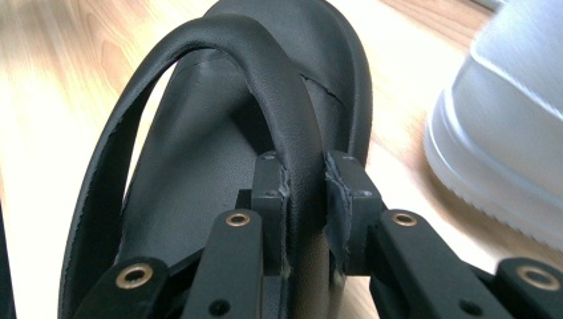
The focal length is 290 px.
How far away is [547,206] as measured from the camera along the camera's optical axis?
11.0cm

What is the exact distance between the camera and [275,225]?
0.07 meters

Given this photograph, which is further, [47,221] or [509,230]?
[47,221]

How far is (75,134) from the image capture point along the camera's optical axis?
23.6 centimetres

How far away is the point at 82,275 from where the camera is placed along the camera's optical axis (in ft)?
0.50

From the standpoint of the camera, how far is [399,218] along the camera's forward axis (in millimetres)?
71

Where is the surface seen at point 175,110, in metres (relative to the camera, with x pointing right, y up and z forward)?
(-0.065, 0.030, 0.180)

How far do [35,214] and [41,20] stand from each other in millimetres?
240

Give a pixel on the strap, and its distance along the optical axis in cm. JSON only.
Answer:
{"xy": [292, 152], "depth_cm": 9.0}

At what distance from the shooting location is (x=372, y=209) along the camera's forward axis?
0.07 m

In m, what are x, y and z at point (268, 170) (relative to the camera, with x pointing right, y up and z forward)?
(-0.004, -0.004, 0.087)

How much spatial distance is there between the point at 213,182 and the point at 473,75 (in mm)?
131

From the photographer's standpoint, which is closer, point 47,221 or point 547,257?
point 547,257

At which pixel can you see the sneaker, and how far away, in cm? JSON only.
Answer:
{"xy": [505, 148], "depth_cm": 10.7}

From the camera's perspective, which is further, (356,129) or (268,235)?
(356,129)

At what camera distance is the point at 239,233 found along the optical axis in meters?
0.07

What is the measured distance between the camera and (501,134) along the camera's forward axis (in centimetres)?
10.5

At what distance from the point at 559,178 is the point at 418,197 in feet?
0.20

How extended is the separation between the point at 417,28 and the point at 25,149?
0.33 m
